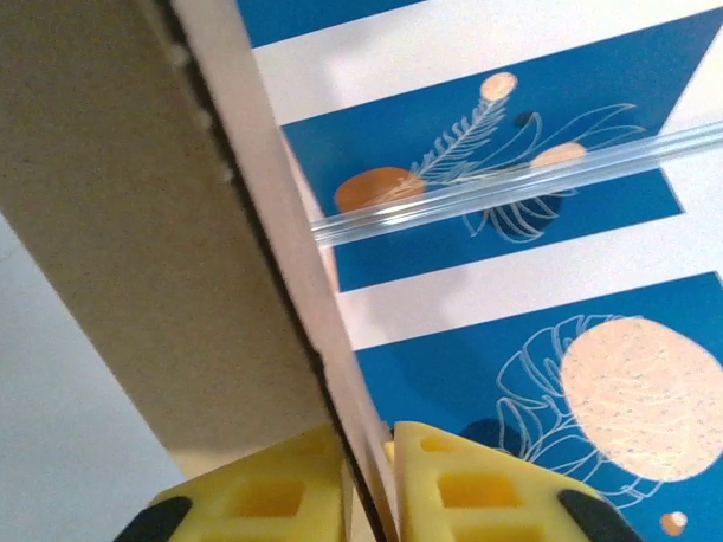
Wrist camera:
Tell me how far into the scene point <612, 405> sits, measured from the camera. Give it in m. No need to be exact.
About 0.68 m.
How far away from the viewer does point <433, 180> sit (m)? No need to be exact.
About 0.82 m.
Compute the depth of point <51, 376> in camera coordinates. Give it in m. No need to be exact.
About 0.31 m.
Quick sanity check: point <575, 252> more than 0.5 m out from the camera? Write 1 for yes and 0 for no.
1
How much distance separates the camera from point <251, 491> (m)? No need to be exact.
About 0.07 m.
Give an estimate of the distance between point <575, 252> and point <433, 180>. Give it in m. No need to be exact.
About 0.27 m.
